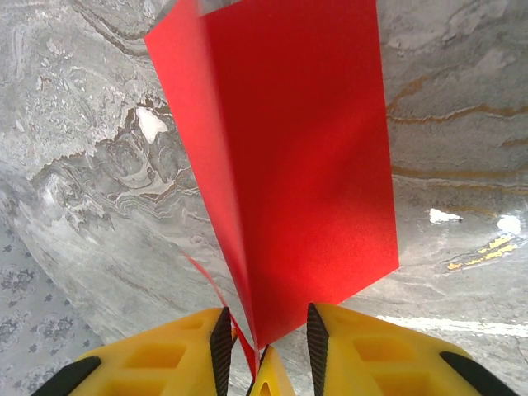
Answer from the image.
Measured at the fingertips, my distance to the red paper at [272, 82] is 2.7 inches.
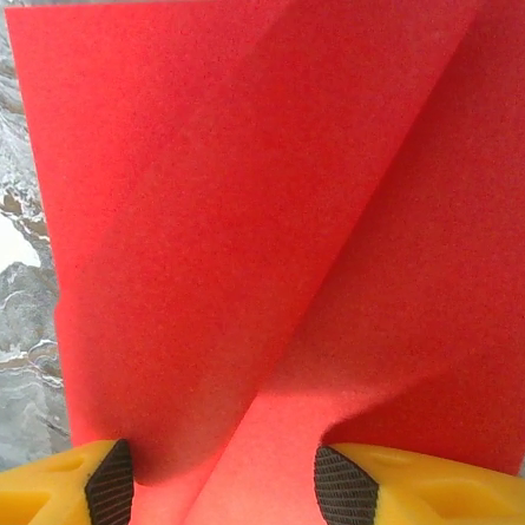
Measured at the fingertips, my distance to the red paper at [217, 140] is 2.4 inches.
